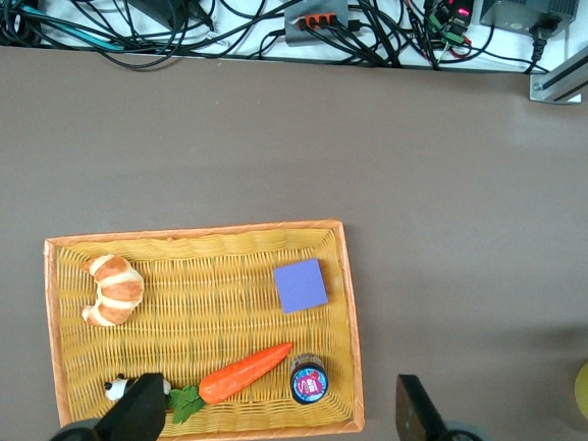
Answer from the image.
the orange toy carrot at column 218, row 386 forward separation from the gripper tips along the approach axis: 0.362 metres
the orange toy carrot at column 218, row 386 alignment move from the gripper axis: 0.108 metres to the left; 0.159 metres down
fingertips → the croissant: 0.433 metres
